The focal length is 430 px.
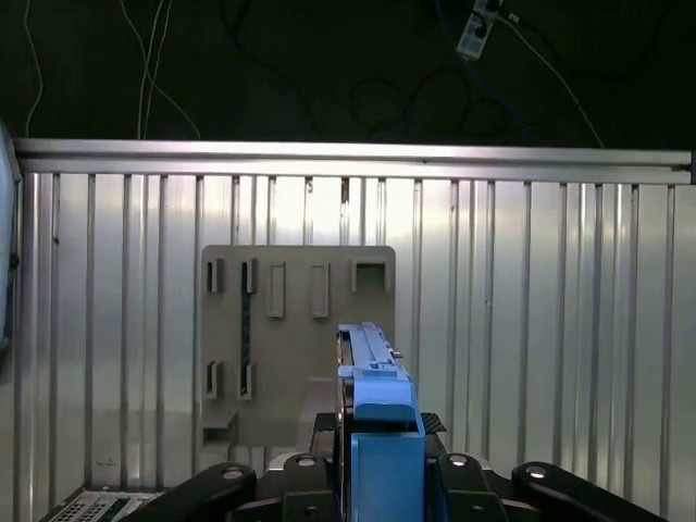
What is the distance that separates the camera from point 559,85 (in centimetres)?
129.3

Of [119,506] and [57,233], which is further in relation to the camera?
[57,233]

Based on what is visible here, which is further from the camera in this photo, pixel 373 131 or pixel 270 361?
pixel 373 131

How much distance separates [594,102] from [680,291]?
1.053 metres

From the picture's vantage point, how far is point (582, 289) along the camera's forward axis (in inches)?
18.51

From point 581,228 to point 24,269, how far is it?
0.616m

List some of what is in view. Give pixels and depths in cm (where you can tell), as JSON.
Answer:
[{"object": "disk", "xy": [368, 365]}, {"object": "plate", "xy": [299, 325], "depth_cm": 46.0}]

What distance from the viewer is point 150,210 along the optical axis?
47.0 cm

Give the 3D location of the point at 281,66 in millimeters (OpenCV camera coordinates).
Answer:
(-198, -610, 1304)

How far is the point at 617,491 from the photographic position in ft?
1.536

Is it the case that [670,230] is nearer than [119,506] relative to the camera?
No

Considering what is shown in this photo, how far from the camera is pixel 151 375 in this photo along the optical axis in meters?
0.472

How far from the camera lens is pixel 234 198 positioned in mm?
475

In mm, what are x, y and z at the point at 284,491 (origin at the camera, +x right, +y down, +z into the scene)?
(-14, 51, 98)

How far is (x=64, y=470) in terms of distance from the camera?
47.3cm

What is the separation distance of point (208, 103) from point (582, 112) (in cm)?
113.8

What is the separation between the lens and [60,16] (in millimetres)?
1326

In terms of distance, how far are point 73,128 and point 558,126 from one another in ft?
4.884
